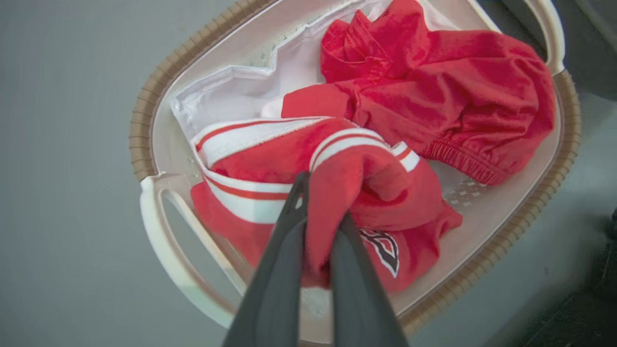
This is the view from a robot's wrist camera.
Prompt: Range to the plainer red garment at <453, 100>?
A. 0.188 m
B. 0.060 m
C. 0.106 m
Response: A. 0.188 m

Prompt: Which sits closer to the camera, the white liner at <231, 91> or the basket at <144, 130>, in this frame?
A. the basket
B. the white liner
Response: A. the basket

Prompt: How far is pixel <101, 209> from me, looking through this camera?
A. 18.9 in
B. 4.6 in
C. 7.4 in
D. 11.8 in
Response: D. 11.8 in

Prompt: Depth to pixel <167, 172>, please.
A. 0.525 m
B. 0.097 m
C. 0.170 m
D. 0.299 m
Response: C. 0.170 m

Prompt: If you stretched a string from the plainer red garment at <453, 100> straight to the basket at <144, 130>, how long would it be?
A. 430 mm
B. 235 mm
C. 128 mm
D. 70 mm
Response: B. 235 mm

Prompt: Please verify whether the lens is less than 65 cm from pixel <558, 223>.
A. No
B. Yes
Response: B. Yes

